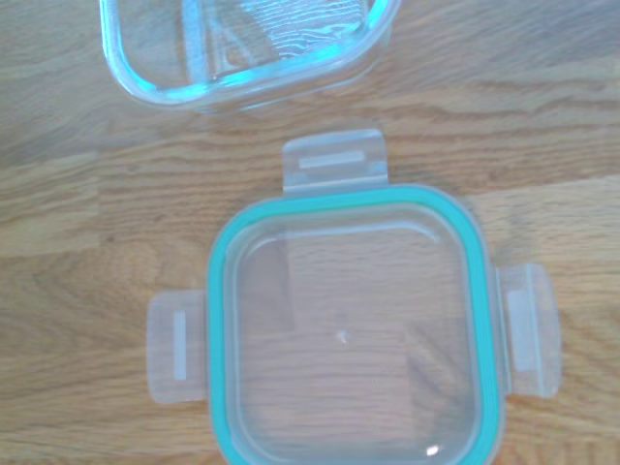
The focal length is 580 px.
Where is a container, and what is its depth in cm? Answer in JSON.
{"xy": [205, 55], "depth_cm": 29.6}
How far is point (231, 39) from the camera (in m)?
0.294
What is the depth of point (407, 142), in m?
0.263
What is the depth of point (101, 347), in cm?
29.1
